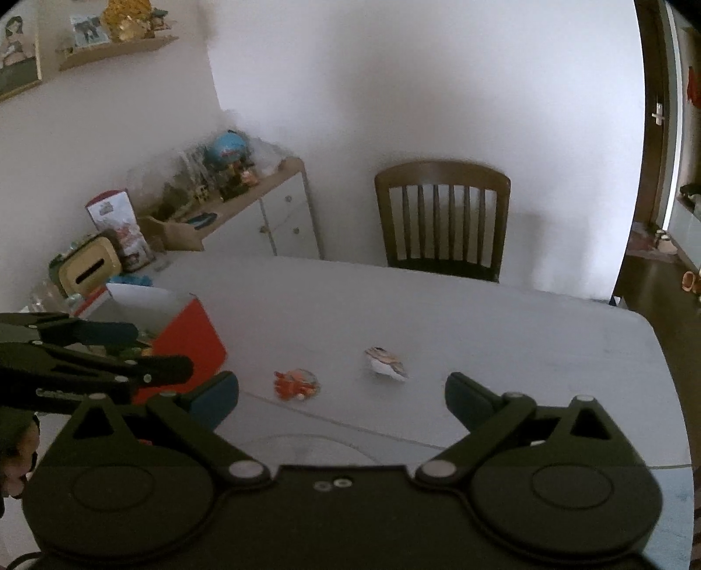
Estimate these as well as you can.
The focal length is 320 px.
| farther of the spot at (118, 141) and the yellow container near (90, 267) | The spot at (118, 141). |
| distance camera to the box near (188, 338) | 37 centimetres. |
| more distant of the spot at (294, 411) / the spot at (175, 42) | The spot at (175, 42). |
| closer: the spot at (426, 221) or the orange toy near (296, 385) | The orange toy near (296, 385). |
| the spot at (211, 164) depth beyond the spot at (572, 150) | 34 centimetres. |
